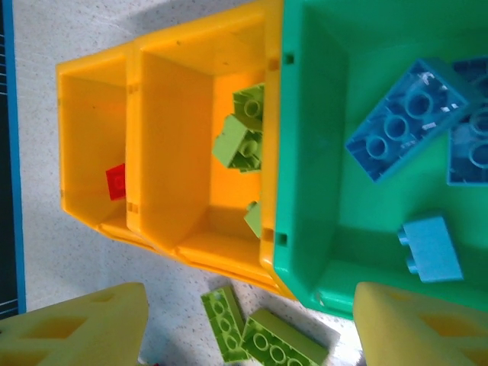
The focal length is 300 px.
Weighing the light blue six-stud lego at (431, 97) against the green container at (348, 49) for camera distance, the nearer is the light blue six-stud lego.
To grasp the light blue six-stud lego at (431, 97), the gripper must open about 3.2 centimetres.
